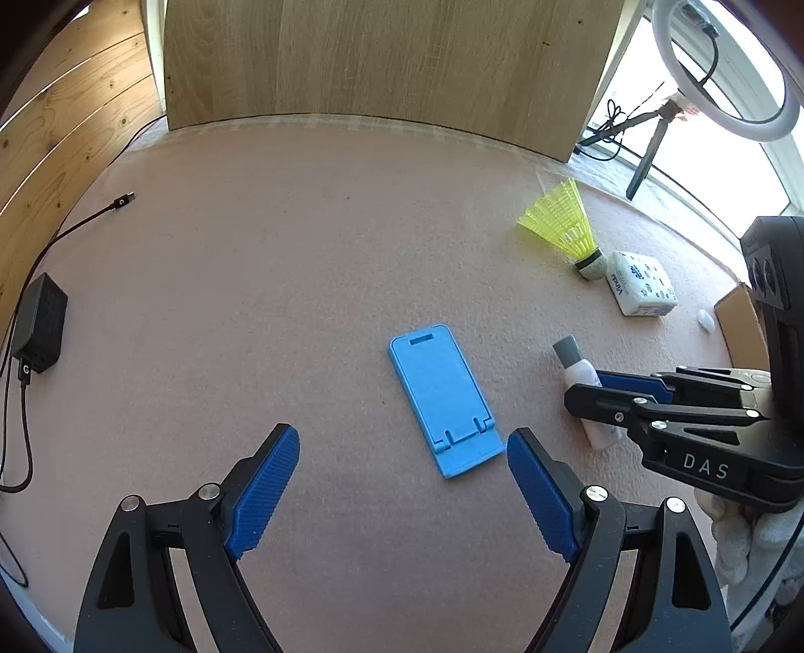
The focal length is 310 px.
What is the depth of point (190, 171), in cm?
21.6
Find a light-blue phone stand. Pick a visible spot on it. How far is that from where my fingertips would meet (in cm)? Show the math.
Where the fingertips would meet: at (403, 423), depth ≈ 13.1 cm
Light-blue phone stand: at (445, 400), depth ≈ 15.4 cm
Forward = object depth - fingertip depth = 15.4 - 13.1 = 2.3 cm
Right of the fingertips ≈ 2.1 cm
Down from the fingertips ≈ -0.6 cm
Distance = √(forward² + right² + down²) = √(2.3² + 2.1² + (-0.6)²) = 3.2 cm
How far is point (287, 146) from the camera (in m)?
0.24
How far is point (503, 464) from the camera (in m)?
0.15
